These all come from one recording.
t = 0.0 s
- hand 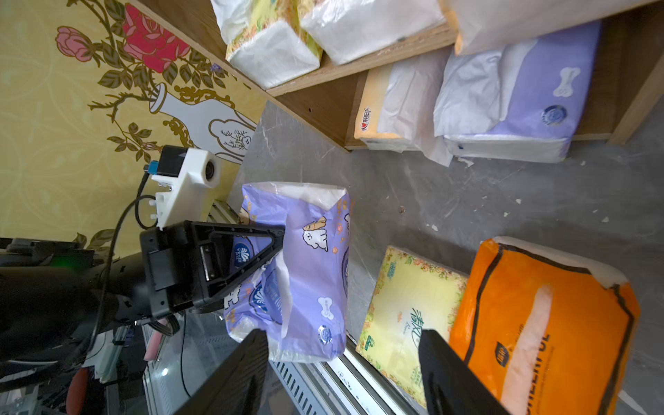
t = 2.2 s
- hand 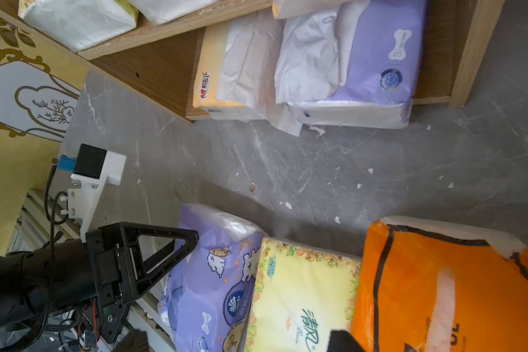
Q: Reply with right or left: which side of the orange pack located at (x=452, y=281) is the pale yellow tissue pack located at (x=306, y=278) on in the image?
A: left
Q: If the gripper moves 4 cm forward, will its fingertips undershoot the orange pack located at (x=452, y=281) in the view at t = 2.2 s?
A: yep
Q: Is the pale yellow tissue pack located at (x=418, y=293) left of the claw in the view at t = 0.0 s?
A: nope
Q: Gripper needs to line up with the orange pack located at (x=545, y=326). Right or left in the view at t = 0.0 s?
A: right
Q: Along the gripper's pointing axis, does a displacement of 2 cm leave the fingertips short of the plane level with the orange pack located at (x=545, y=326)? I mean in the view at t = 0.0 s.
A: yep
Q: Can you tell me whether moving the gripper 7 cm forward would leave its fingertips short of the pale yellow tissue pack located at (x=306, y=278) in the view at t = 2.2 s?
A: yep
